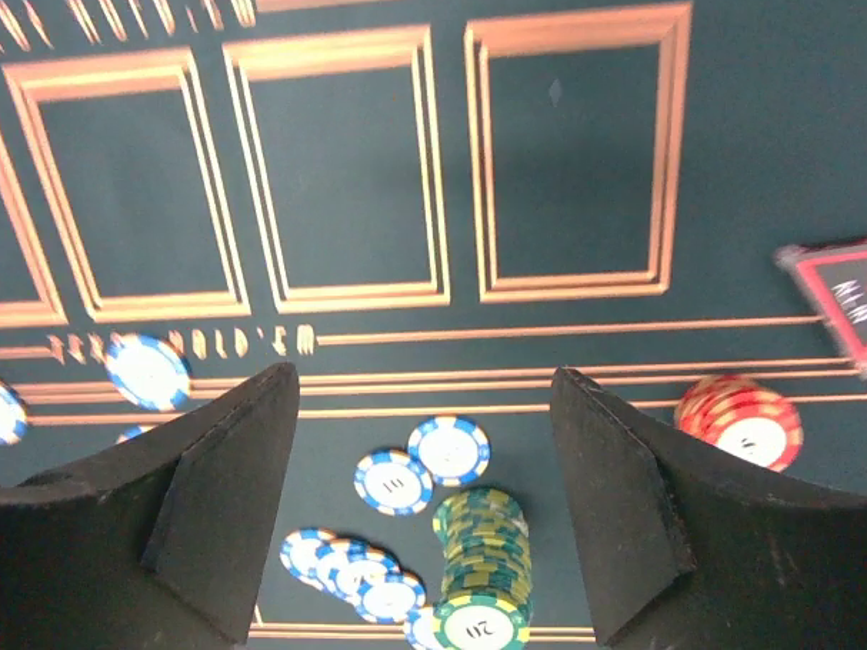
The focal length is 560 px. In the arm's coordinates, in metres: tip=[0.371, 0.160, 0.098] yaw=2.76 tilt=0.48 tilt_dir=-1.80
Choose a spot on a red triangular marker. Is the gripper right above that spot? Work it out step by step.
Red triangular marker: pixel (853, 300)
Where the gripper would land: (445, 260)
Offset right in the image ≈ 0.165 m
Offset up in the image ≈ -0.008 m
Image right, in the arm's axes = (cos(yaw), sin(yaw)) = (cos(2.76), sin(2.76)) = (-0.928, 0.372)
Image up, in the arm's axes = (-sin(yaw), cos(yaw)) = (-0.372, -0.928)
Move = offset right × image right + offset up × image up = 0.165 × (-0.928, 0.372) + (-0.008) × (-0.372, -0.928) = (-0.150, 0.069) m
Goal = tip + move = (0.371, 0.160) + (-0.150, 0.069) = (0.221, 0.229) m
Distance to move = √((-0.150)² + 0.069²) = 0.165 m
Lined up (within 0.02 m)? 0.165 ≥ 0.02, so no
